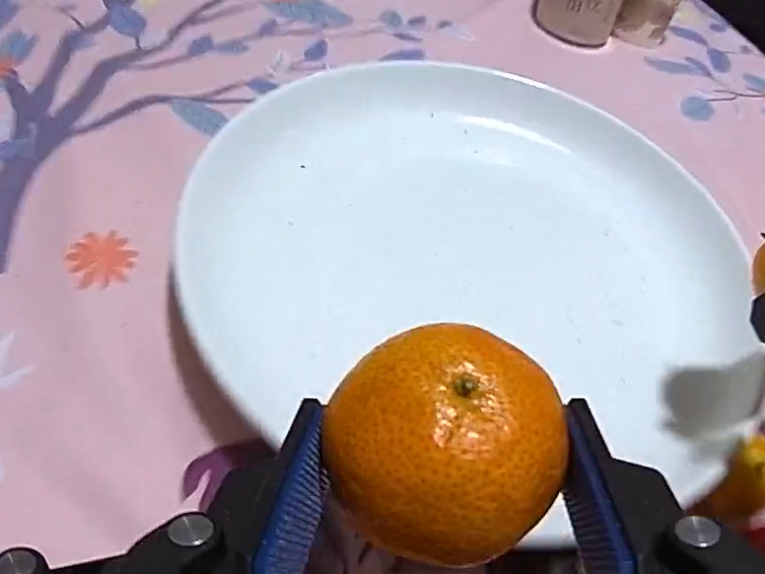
Going by the picture alone, is the large orange seen at (442, 428) up or down from the white oval plate seen at (360, 206)? Pick one.
(A) up
(B) down
B
is a 0.02 m opening between the fingers wide enough for the large orange seen at (442, 428)?
(A) No
(B) Yes
A
depth relative to the camera, the white oval plate seen at (360, 206) vs the large orange seen at (442, 428): farther or closer?
(A) farther
(B) closer
A
